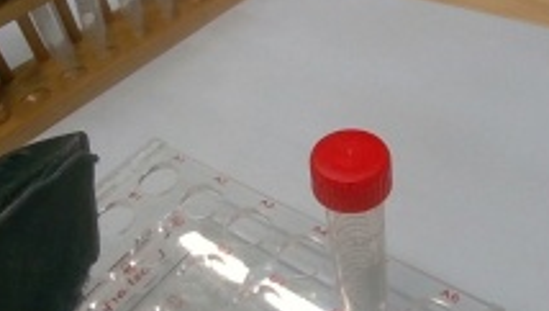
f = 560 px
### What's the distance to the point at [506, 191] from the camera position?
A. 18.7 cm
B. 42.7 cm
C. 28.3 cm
C

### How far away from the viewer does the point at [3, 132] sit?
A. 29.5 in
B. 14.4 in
B

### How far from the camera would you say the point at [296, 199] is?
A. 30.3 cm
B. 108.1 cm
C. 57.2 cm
A

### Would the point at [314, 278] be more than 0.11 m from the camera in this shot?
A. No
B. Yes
B

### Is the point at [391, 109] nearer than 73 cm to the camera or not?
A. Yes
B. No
A

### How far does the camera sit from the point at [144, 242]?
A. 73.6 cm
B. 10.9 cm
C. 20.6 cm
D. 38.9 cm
C

